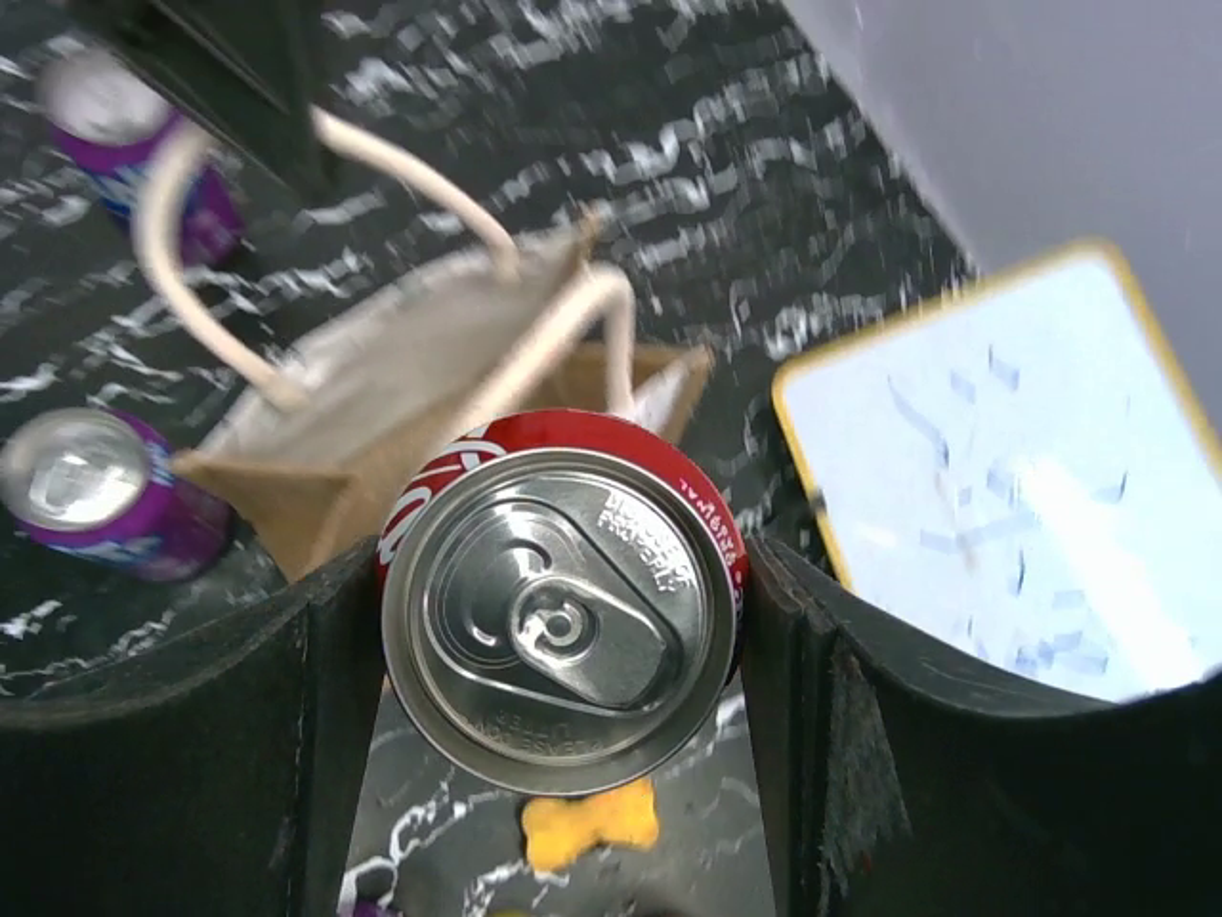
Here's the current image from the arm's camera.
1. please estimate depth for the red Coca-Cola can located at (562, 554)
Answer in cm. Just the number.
11.5
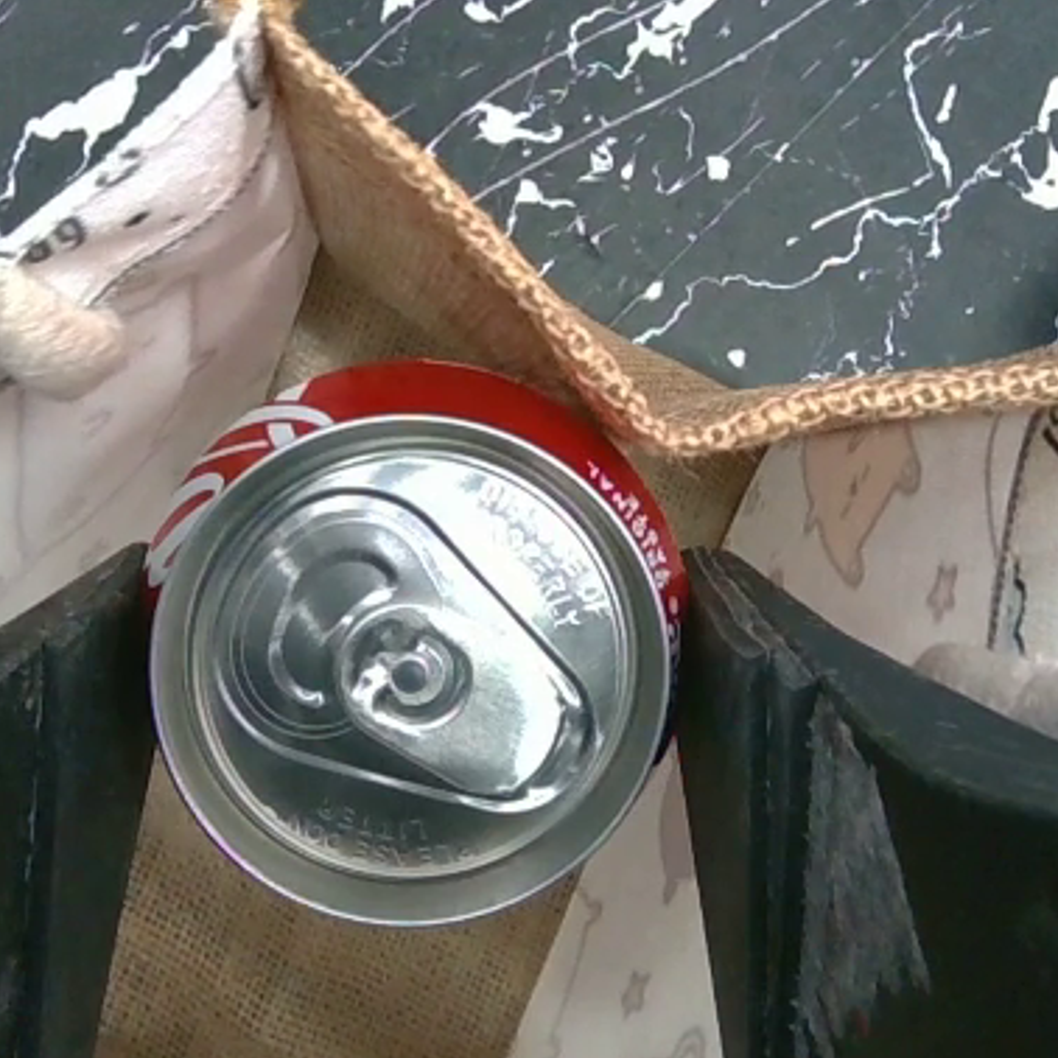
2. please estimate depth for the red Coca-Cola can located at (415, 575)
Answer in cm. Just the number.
11.3
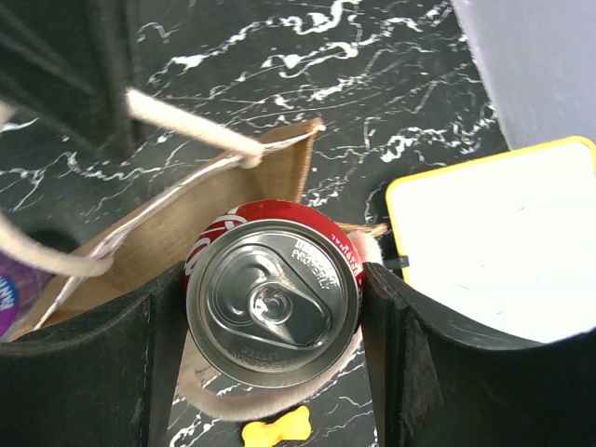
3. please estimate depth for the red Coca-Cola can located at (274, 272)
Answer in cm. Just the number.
11.4
